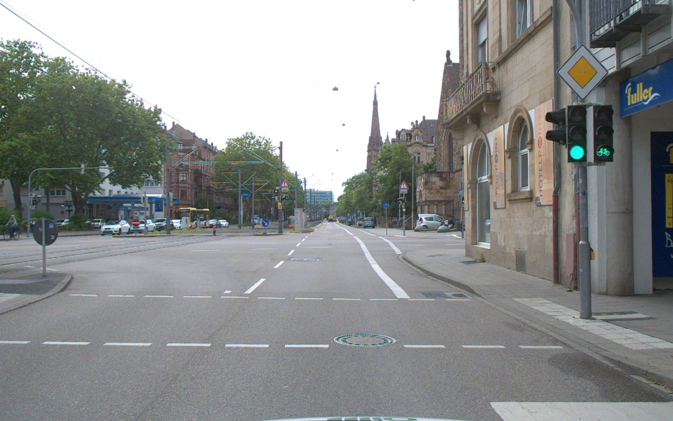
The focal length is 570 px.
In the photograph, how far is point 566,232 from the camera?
38.8 ft

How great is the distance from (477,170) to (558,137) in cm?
1114

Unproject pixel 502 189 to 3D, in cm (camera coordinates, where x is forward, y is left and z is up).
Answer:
(1604, -455, 46)

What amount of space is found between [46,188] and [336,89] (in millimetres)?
58117

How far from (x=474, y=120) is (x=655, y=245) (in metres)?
8.50

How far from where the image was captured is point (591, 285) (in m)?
11.1

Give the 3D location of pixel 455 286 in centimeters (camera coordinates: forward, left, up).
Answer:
(1287, -258, -172)

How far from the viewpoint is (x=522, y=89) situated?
47.2 feet

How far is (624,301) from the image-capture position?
32.4ft

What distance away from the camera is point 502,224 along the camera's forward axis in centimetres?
1607

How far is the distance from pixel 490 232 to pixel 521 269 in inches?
131

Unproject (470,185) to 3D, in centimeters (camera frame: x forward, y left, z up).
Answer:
(1959, -445, 70)

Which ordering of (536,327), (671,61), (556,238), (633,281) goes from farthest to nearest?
(556,238), (633,281), (671,61), (536,327)

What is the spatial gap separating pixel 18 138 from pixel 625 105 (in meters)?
71.0

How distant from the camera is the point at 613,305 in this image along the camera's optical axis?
31.3ft

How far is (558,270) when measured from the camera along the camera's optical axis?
39.4 feet

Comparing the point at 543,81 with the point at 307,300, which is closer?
the point at 307,300

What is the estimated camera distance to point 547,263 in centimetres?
1277

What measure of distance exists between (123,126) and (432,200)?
3857cm

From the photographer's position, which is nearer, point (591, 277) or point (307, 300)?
point (307, 300)

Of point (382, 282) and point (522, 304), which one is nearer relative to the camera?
point (522, 304)

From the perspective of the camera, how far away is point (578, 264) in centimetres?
1115

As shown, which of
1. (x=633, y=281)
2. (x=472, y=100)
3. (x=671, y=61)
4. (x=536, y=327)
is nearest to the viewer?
(x=536, y=327)
